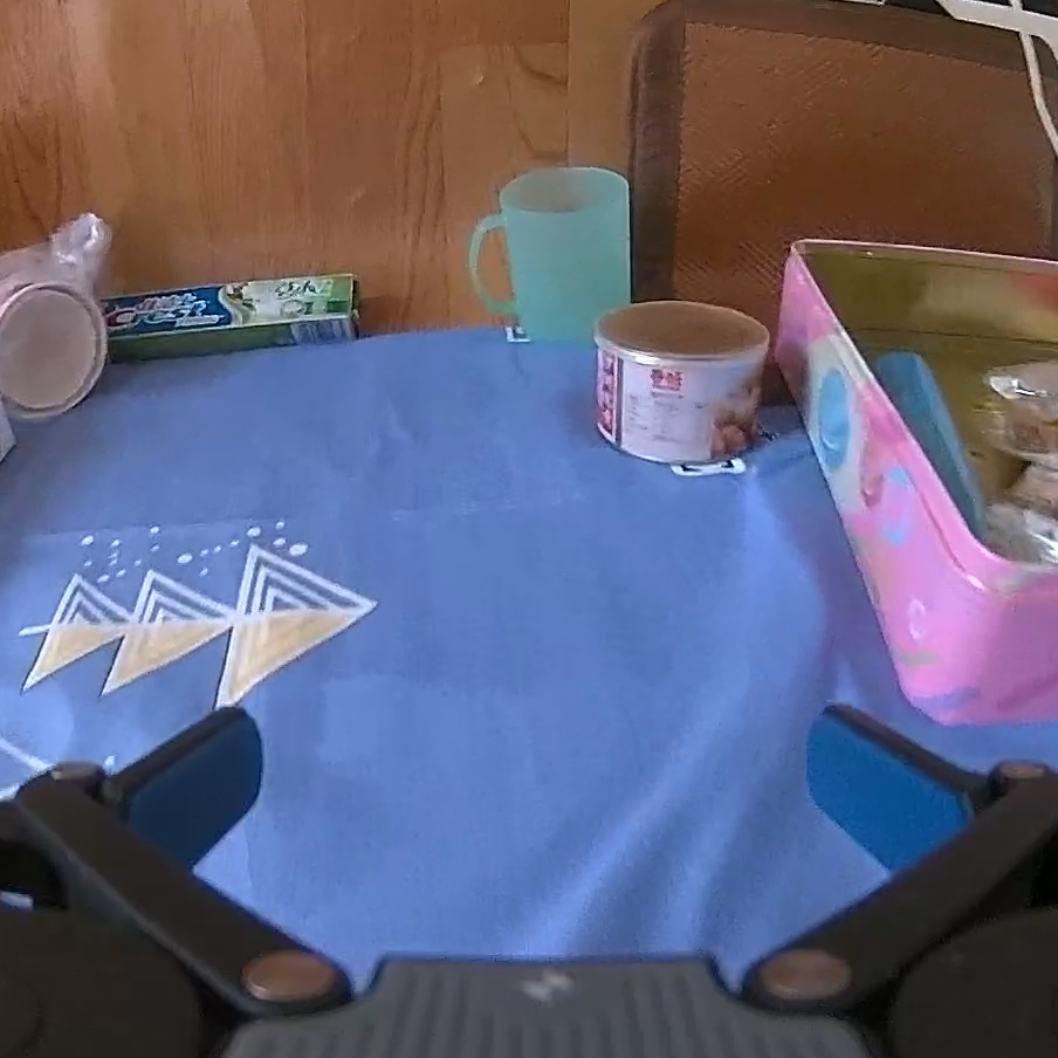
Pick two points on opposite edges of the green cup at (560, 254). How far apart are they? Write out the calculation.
True span ≈ 10.4 cm
Endpoints: (468, 256), (629, 254)
Span in pixels = √((629 − 468)² + (256 − 254)²) = 161 px
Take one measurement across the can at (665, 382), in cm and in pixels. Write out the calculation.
True span ≈ 8.1 cm
Endpoints: (596, 382), (761, 382)
Span in pixels = 761 − 596 = 165 px
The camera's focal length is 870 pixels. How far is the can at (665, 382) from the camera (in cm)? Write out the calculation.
Depth = focal length × true span ÷ span in pixels = 870 × 8.1 ÷ 165 = 42.7 cm
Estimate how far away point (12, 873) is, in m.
0.077
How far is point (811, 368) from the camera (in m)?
0.425
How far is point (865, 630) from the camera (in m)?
0.313
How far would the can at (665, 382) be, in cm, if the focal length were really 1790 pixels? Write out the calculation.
Depth = focal length × true span ÷ span in pixels = 1790 × 8.1 ÷ 165 = 87.9 cm
